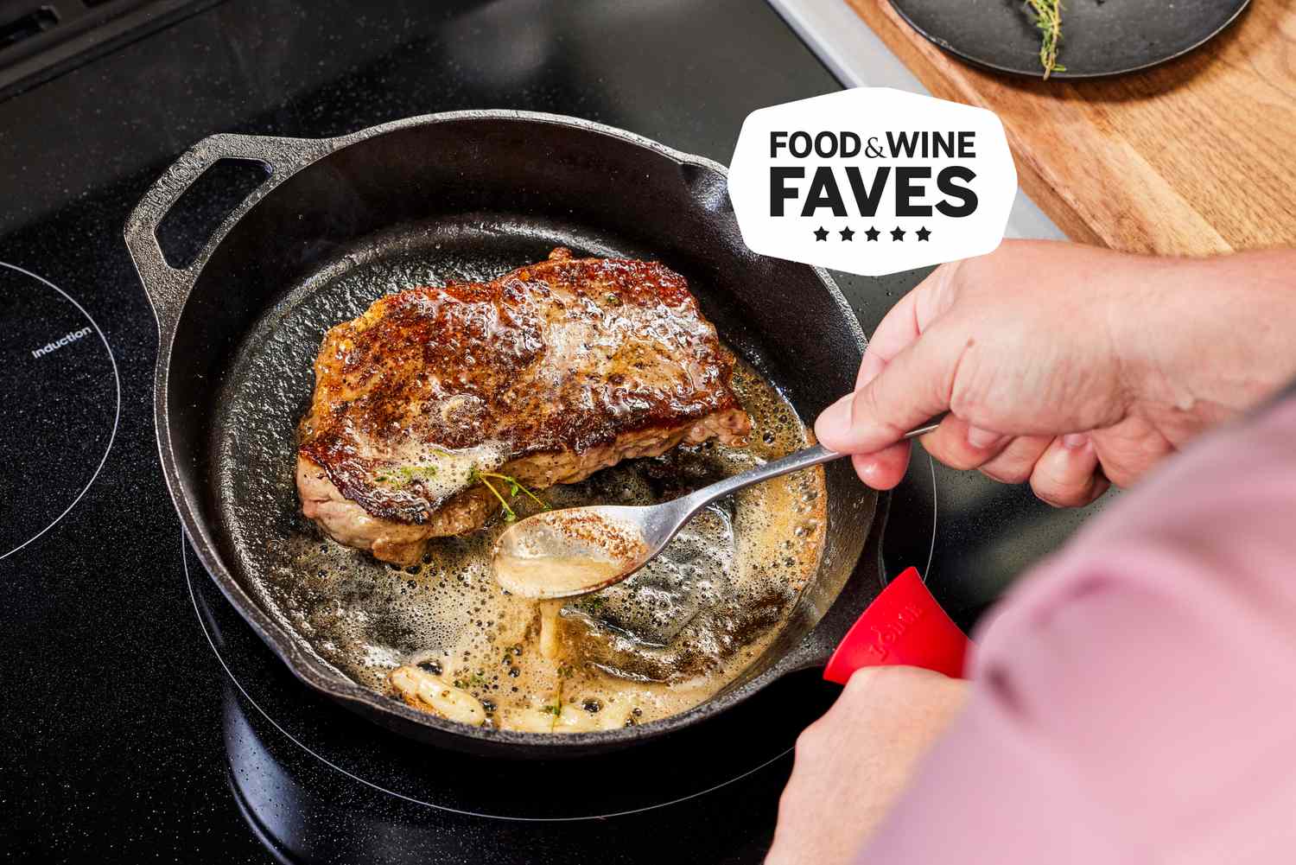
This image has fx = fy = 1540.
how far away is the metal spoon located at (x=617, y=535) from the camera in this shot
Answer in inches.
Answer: 23.9 in
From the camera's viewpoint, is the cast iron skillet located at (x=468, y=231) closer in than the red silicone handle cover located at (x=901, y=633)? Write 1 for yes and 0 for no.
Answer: 0
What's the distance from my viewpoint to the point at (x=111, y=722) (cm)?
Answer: 57.1 cm
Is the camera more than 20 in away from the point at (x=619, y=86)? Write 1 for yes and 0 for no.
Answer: 1
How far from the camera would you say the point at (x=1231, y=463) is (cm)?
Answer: 31.3 cm
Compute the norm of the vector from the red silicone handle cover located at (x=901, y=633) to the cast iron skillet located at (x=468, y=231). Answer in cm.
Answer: 27.6 cm
